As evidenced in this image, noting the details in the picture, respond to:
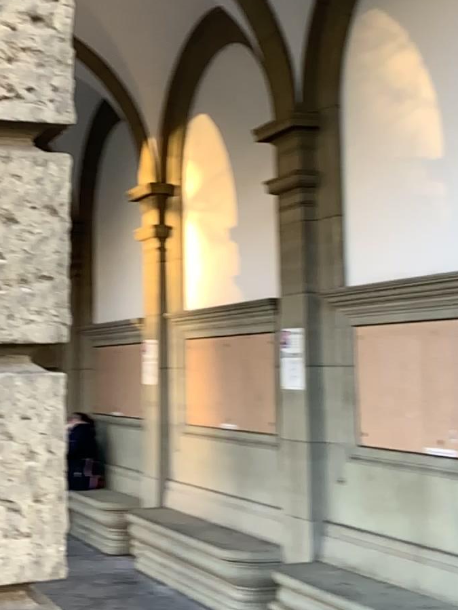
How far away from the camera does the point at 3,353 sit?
92.9 inches

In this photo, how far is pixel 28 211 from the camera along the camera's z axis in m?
2.39

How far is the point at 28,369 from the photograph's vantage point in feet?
7.78

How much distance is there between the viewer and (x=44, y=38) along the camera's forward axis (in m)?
2.42

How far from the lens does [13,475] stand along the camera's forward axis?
7.71ft
